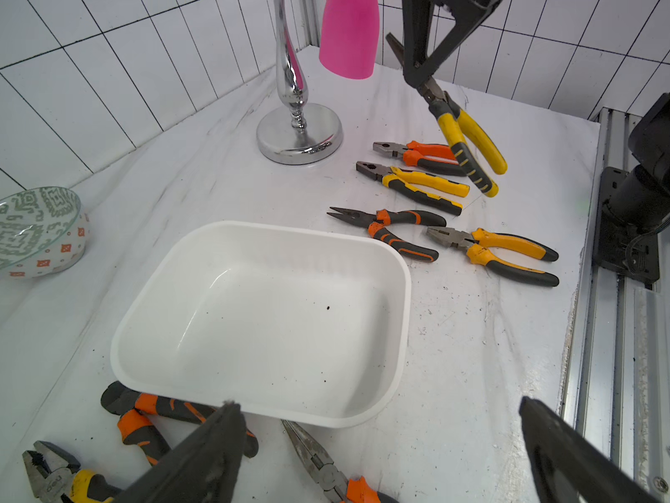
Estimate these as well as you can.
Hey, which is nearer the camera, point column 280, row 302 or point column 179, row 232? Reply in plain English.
Of point column 280, row 302 and point column 179, row 232, the shallower in depth is point column 280, row 302.
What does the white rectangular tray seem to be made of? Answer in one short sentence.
It seems to be made of plastic.
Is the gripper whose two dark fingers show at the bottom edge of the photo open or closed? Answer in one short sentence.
It is open, with its fingers spread apart.
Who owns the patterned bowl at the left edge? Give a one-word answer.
Unknown
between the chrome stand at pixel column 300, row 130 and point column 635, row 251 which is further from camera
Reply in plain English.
Given the chrome stand at pixel column 300, row 130 and point column 635, row 251, the farther one from the lens is the chrome stand at pixel column 300, row 130.
